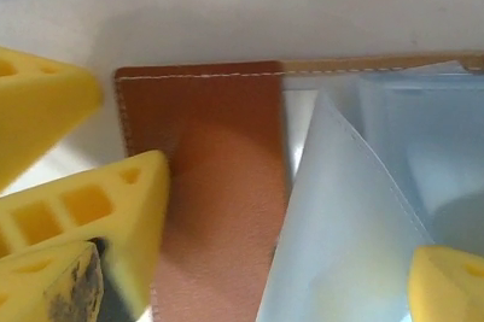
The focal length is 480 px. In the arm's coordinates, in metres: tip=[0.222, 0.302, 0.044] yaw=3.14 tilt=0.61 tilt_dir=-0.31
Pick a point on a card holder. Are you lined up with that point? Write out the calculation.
Card holder: pixel (220, 203)
Where the gripper would land if it went straight down: (308, 214)
Error right in the picture ≈ -0.029 m
Error up in the picture ≈ -0.008 m, ignoring height (the point only appears above the landing spot because of the viewpoint)
Picture right, in the arm's axes = (cos(yaw), sin(yaw)) = (cos(3.14), sin(3.14)) = (-1.000, 0.002)
Picture up, in the arm's axes = (-sin(yaw), cos(yaw)) = (-0.002, -1.000)
Move = error right · picture right + error up · picture up = -0.029 · (-1.000, 0.002) + (-0.008) · (-0.002, -1.000) = (0.029, 0.008) m
New position = tip + move = (0.222, 0.302) + (0.029, 0.008) = (0.251, 0.310) m
Length of the move = √(0.029² + 0.008²) = 0.030 m
Lined up (within 0.02 m)? 0.030 ≥ 0.02, so no
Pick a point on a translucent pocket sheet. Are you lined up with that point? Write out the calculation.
Translucent pocket sheet: pixel (333, 253)
Where the gripper would land if it went straight down: (308, 214)
Error right in the picture ≈ 0.008 m
Error up in the picture ≈ -0.007 m
Picture right, in the arm's axes = (cos(yaw), sin(yaw)) = (cos(3.14), sin(3.14)) = (-1.000, 0.002)
Picture up, in the arm's axes = (-sin(yaw), cos(yaw)) = (-0.002, -1.000)
Move = error right · picture right + error up · picture up = 0.008 · (-1.000, 0.002) + (-0.007) · (-0.002, -1.000) = (-0.008, 0.007) m
New position = tip + move = (0.222, 0.302) + (-0.008, 0.007) = (0.214, 0.309) m
Length of the move = √((-0.008)² + 0.007²) = 0.011 m
Lined up (within 0.02 m)? 0.011 < 0.02, so yes
